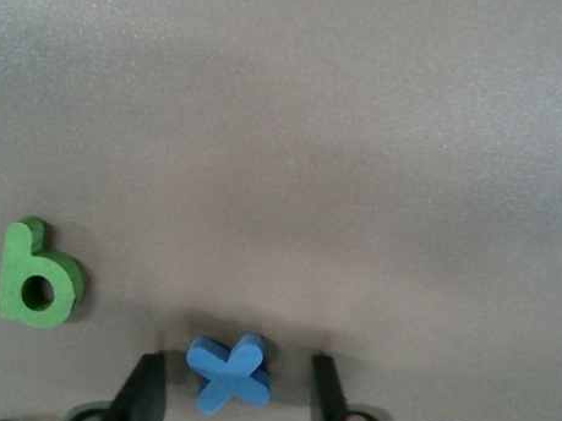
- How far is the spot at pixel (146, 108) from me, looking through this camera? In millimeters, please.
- Estimated at 139 mm.
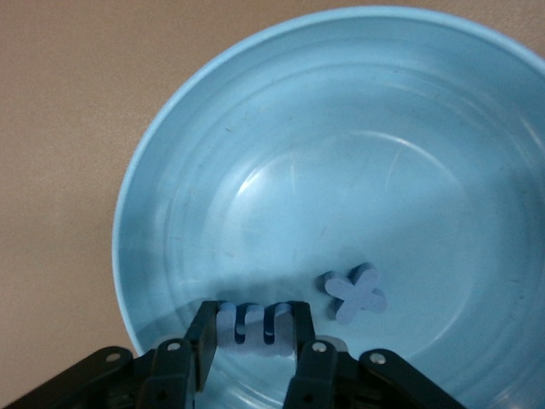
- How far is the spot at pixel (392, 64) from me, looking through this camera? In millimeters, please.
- Estimated at 126 mm.
